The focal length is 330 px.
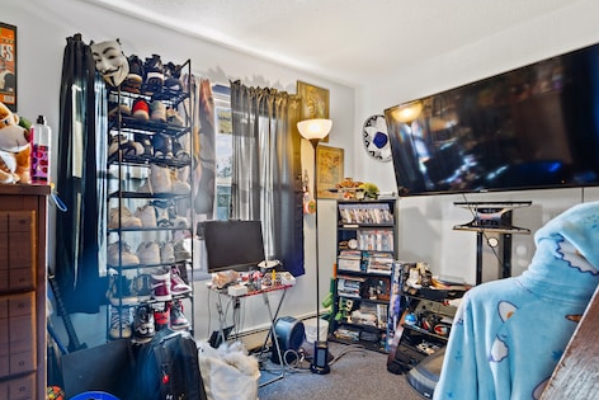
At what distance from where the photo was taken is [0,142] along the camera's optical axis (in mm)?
708

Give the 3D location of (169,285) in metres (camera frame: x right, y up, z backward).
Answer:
(-0.82, -0.53, -1.94)

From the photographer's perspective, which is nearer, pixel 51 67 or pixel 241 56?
pixel 51 67

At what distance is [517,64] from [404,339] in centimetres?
221

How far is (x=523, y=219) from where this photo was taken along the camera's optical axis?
2583 mm

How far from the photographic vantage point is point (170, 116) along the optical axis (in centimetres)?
202

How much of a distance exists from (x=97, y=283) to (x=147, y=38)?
1.71m

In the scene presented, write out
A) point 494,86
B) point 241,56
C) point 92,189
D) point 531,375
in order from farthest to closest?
point 241,56 → point 494,86 → point 92,189 → point 531,375

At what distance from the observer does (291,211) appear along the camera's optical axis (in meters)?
2.96

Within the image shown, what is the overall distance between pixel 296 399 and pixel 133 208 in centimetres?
160

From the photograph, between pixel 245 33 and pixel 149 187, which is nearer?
pixel 149 187

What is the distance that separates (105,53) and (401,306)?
2.72 meters

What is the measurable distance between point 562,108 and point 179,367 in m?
2.49

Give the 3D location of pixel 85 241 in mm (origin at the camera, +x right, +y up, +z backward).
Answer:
(-1246, -243, -1740)

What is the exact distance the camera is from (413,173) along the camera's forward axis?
2.72m

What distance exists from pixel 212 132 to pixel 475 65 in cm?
221

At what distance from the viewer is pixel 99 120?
1.79m

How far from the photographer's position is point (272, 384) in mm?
2205

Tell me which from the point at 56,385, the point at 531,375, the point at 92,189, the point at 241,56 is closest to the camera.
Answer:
the point at 531,375

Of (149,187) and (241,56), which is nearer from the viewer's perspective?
(149,187)

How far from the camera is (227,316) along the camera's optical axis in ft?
8.61

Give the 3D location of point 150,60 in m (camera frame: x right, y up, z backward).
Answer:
(-0.96, 0.89, -1.94)

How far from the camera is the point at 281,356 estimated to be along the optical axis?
2.46 meters
